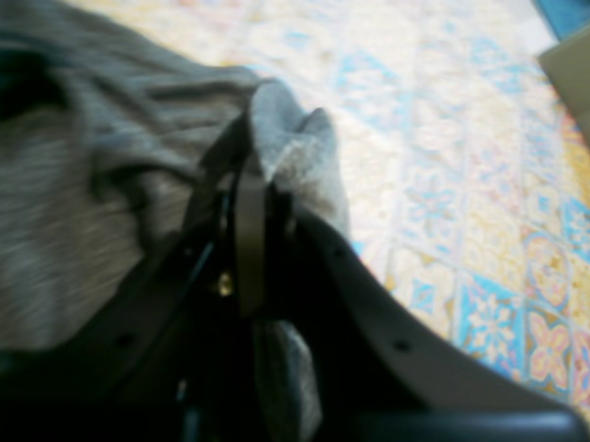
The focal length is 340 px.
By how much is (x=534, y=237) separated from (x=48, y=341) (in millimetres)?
440

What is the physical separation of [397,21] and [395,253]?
0.24 m

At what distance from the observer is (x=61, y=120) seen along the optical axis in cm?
14.4

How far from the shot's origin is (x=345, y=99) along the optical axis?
11.25 inches

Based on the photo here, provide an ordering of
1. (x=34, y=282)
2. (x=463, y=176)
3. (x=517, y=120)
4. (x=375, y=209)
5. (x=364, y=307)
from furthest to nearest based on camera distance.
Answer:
(x=517, y=120) > (x=463, y=176) > (x=375, y=209) > (x=34, y=282) > (x=364, y=307)

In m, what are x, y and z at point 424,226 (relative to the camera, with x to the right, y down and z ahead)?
(0.108, 0.004, 0.299)

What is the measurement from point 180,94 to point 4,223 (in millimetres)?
104

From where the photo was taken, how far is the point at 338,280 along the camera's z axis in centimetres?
7.3

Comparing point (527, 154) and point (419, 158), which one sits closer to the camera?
point (419, 158)

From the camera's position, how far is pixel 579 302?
1.313 ft

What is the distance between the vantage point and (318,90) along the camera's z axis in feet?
0.89

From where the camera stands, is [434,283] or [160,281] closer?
[160,281]

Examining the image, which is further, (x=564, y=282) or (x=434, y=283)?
(x=564, y=282)

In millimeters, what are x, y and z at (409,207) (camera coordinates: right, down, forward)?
(95, -11, 294)

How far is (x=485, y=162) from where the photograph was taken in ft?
1.22

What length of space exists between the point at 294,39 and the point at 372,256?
183mm

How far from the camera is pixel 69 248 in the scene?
0.14 m

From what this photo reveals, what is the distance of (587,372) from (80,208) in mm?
486

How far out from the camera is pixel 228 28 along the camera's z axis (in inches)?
9.42

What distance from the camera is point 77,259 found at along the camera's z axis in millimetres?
137

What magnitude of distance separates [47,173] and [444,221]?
29.9cm

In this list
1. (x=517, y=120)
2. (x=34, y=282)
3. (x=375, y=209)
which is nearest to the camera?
(x=34, y=282)

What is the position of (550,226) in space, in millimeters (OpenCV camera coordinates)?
(284, 7, 407)
